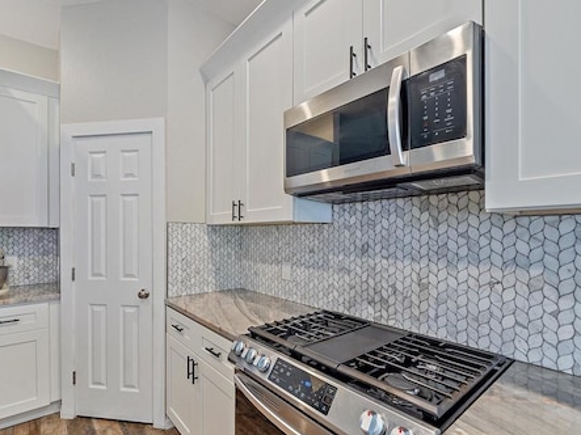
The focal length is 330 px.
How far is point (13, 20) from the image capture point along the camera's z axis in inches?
97.8

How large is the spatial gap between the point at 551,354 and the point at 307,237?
3.96 ft

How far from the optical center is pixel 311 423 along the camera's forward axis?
964 millimetres

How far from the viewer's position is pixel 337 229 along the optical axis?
1851 millimetres

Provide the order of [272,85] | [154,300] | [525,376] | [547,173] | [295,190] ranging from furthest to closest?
[154,300] > [272,85] > [295,190] > [525,376] > [547,173]

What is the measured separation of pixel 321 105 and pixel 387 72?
0.32 m

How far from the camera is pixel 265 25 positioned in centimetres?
190

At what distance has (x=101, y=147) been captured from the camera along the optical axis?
7.53 feet

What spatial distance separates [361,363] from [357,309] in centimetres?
66

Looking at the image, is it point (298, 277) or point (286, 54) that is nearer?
point (286, 54)

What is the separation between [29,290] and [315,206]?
2.39 m

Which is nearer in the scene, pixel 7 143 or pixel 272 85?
pixel 272 85

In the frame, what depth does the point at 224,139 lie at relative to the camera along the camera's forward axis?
228 cm

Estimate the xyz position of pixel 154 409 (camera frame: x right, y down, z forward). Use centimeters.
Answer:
(-97, 136, 216)

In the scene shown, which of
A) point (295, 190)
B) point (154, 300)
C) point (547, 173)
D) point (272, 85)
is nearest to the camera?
point (547, 173)

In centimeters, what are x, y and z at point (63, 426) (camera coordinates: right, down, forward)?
(-161, 149, 209)

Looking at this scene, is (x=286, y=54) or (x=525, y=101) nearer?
(x=525, y=101)

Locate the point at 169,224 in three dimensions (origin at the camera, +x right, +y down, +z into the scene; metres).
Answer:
(-0.88, 0.06, 2.31)

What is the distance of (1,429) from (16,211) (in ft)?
5.12

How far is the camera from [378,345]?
1.28 m

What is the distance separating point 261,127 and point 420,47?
38.9 inches

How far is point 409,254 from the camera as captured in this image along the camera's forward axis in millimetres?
1513

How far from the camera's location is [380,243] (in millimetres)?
1631
